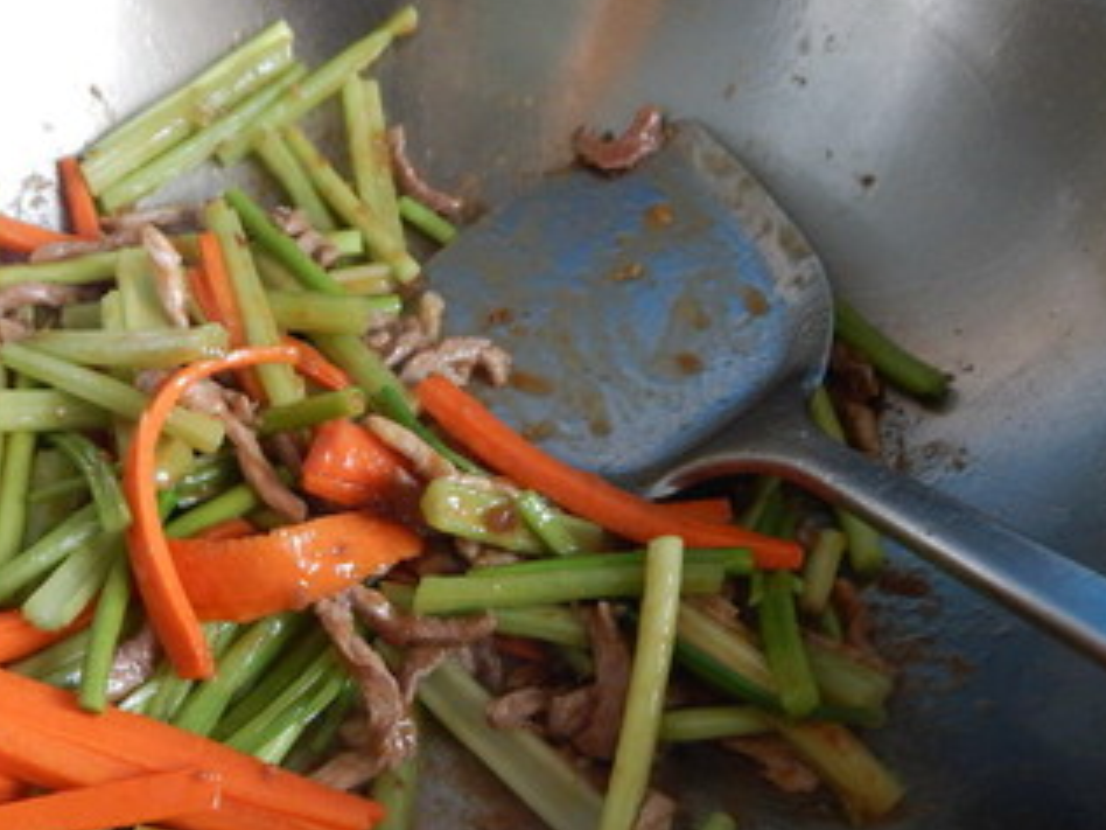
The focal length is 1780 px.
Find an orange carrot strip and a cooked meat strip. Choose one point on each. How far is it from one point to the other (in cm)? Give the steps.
Orange carrot strip: at (103, 733), depth ≈ 25.5 cm
Cooked meat strip: at (372, 698), depth ≈ 27.0 cm
Offset in the image plane ≈ 3.9 cm
Depth offset = 27.0 − 25.5 = 1.5 cm
Straight-line distance = √(offset in the image plane² + depth offset²) = √(3.9² + 1.5²) = 4.2 cm
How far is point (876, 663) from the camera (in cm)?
27.0
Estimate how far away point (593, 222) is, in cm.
30.7
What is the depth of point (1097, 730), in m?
0.236
